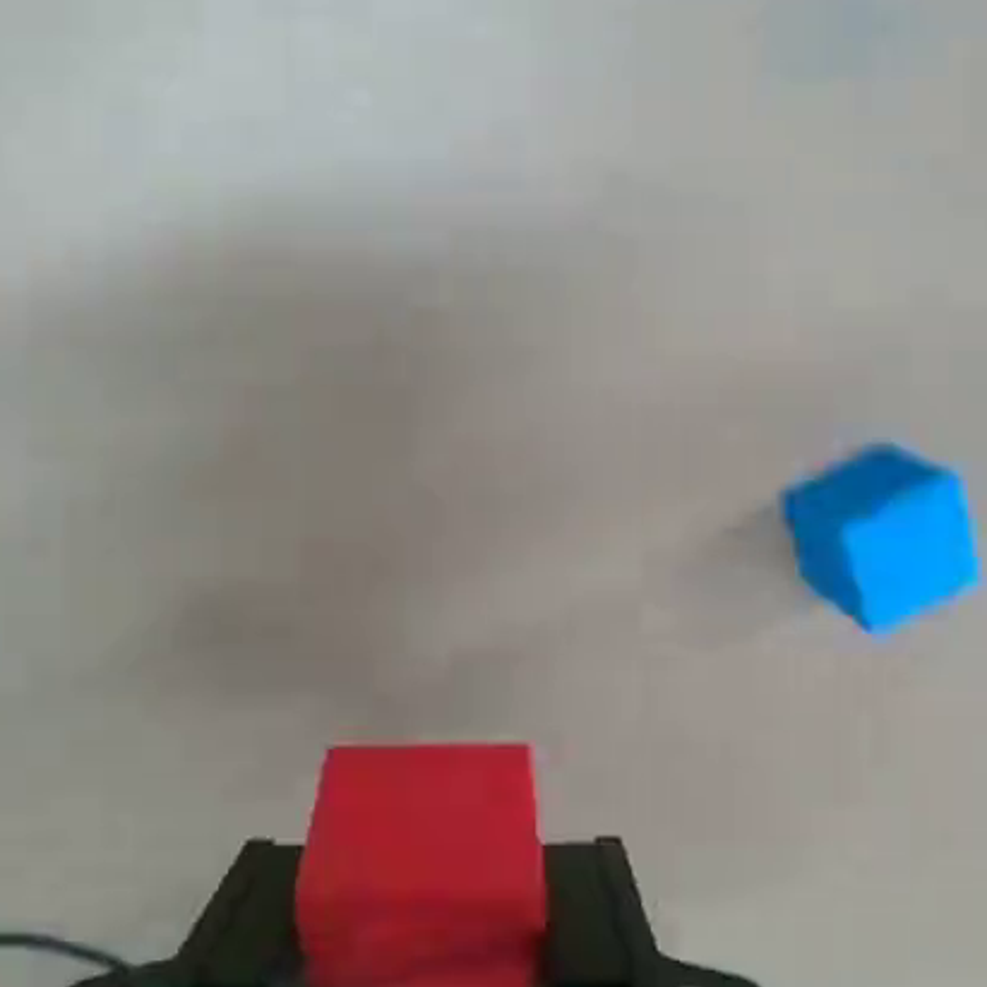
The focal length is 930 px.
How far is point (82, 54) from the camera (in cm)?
19.9
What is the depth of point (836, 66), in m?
0.232
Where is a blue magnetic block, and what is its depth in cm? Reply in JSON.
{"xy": [884, 536], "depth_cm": 24.5}
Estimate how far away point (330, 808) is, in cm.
13.4
